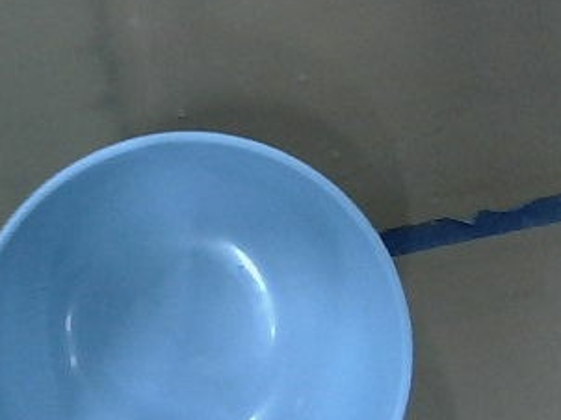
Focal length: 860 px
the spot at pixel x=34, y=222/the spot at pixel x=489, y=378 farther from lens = the spot at pixel x=489, y=378
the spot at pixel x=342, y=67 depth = 31.9cm
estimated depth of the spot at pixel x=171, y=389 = 30.0cm
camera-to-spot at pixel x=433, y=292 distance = 32.9cm
